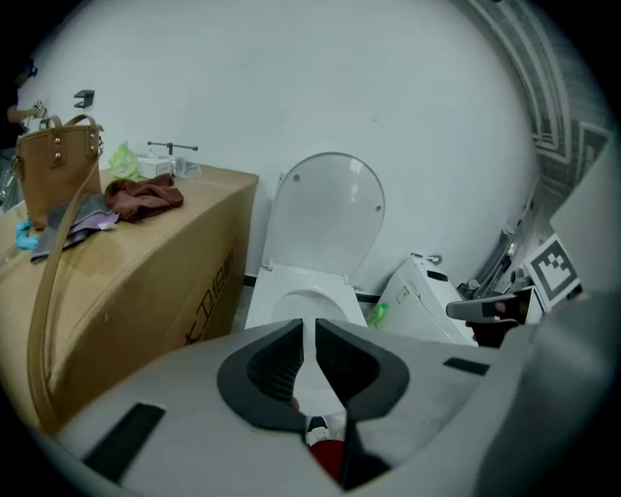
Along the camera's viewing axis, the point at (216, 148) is 18 inches out.
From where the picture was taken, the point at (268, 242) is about 18 inches away.
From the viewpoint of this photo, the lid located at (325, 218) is 17 inches away.
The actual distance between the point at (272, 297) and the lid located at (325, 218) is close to 11 inches.
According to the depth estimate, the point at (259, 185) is 23 inches from the camera.
